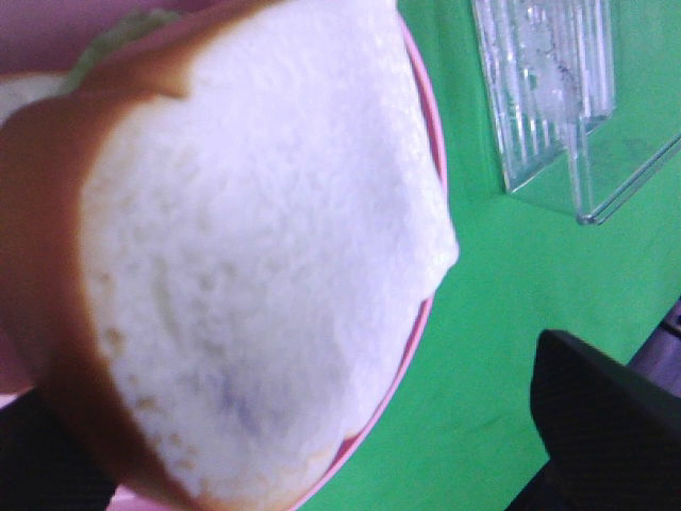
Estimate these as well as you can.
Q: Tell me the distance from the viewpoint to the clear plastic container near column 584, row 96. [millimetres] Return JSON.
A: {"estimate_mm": 314}
